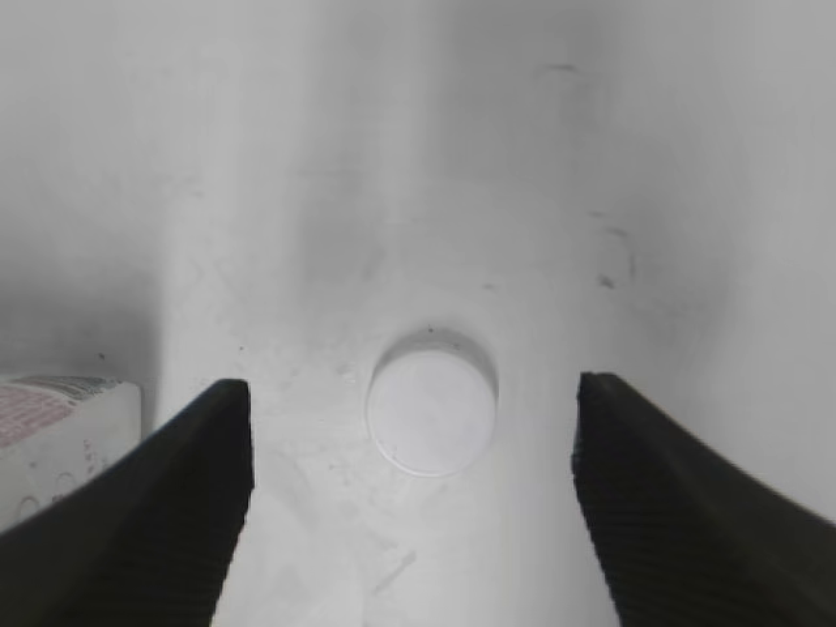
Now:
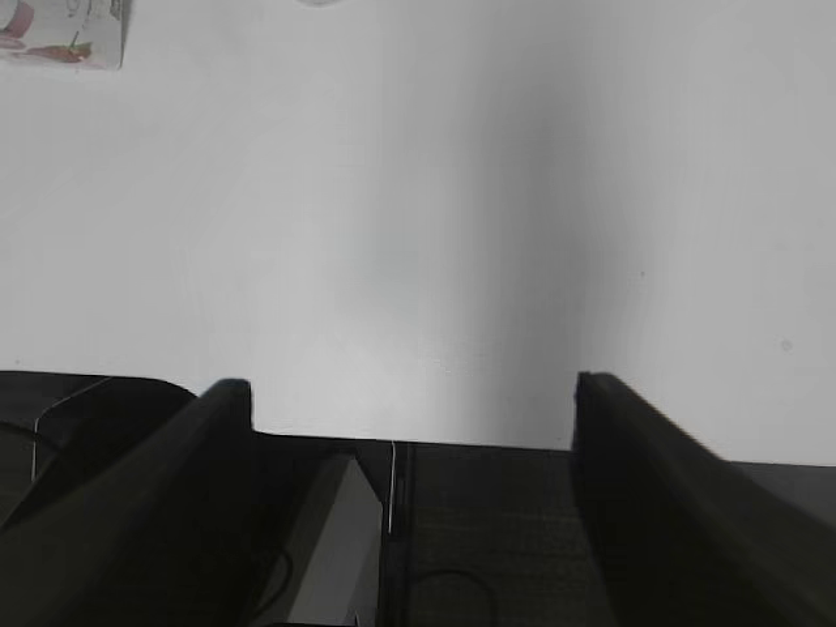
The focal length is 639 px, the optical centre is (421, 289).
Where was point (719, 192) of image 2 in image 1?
out of view
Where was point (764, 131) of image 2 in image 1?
out of view
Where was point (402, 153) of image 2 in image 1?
out of view
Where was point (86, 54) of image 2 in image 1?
hidden
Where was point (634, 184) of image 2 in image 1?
out of view
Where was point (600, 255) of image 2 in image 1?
out of view
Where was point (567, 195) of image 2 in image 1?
out of view
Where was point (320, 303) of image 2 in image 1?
out of view
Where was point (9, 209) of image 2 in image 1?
out of view
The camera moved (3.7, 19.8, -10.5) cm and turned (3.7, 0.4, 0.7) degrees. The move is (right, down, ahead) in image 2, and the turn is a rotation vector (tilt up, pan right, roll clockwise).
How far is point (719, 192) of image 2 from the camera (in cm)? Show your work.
In image 1: out of view, so can't triangulate
Depth ≈ 29.5 cm
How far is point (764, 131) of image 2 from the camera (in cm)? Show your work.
In image 1: out of view, so can't triangulate
Depth ≈ 29.2 cm
